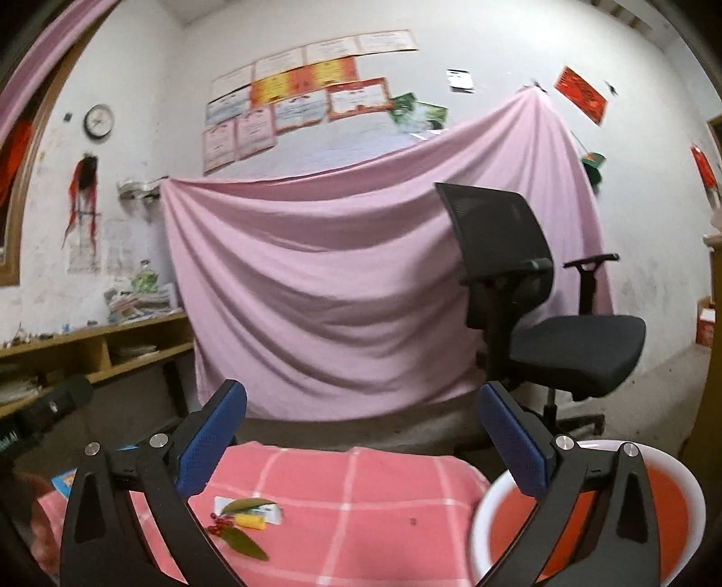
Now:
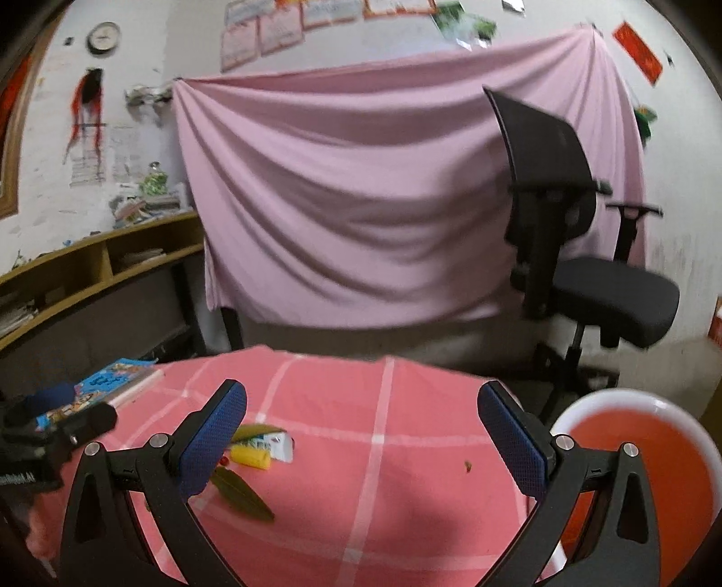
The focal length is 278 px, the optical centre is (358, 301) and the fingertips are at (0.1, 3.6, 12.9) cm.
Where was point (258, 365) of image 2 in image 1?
[251, 457]
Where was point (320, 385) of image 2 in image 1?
[301, 471]
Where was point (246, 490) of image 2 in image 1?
[248, 541]
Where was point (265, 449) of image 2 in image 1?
[261, 516]
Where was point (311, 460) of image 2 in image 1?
[294, 523]
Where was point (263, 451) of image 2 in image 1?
[260, 517]
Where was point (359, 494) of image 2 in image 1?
[331, 544]
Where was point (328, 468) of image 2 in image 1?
[307, 528]
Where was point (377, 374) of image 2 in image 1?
[345, 460]
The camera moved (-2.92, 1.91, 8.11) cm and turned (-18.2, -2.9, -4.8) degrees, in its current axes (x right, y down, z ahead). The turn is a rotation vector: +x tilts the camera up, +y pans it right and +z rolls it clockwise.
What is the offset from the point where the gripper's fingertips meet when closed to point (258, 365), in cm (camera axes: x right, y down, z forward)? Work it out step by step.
In image 1: (251, 457)
Lens distortion: too large to triangulate
Depth ≈ 28.0 cm
Right of the camera ≈ -10.8 cm
Down from the camera ≈ 6.9 cm
From the fingertips = (right, down, depth) - fingertips = (-10.8, 6.9, 28.0) - (0.1, 3.6, 12.9) = (-10.9, 3.3, 15.1) cm
Is that point where the fingertips would close? no
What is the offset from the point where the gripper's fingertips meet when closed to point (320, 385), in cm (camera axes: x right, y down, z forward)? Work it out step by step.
In image 1: (301, 471)
Lens distortion: too large to triangulate
Depth ≈ 25.0 cm
Right of the camera ≈ -3.6 cm
Down from the camera ≈ 7.9 cm
From the fingertips = (right, down, depth) - fingertips = (-3.6, 7.9, 25.0) - (0.1, 3.6, 12.9) = (-3.7, 4.3, 12.1) cm
Is that point where the fingertips would close? no
